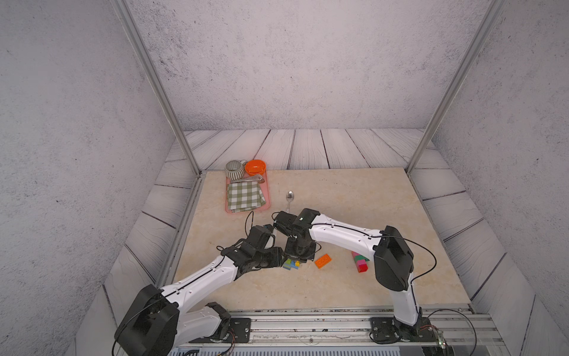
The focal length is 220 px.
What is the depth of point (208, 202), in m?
1.115
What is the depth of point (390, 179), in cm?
120.7
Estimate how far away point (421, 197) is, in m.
1.173
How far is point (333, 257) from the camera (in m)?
0.915
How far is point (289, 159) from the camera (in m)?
1.218
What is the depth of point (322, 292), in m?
0.831
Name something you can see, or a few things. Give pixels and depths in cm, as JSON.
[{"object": "orange lego brick", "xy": [322, 261], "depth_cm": 90.3}, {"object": "metal utensil on tray", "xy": [258, 178], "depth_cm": 113.9}, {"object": "pink tray", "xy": [265, 186], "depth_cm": 115.7}, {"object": "orange bowl", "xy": [253, 167], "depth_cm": 120.7}, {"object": "striped grey mug", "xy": [234, 171], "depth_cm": 113.7}, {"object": "green checkered cloth", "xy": [245, 195], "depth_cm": 111.8}]
